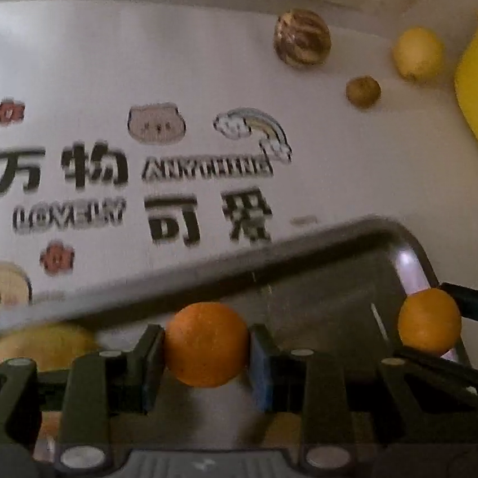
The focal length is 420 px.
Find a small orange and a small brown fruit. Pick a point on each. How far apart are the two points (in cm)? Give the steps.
Small orange: at (206, 338), depth ~ 14.3 cm
Small brown fruit: at (363, 92), depth ~ 31.5 cm
Offset in the image plane ~ 20.3 cm
Depth offset = 31.5 - 14.3 = 17.2 cm
Distance = sqrt(offset in the image plane**2 + depth offset**2) = sqrt(20.3**2 + 17.2**2) = 26.6 cm
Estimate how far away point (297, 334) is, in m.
0.23
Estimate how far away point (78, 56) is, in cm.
27.7
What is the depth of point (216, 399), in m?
0.21
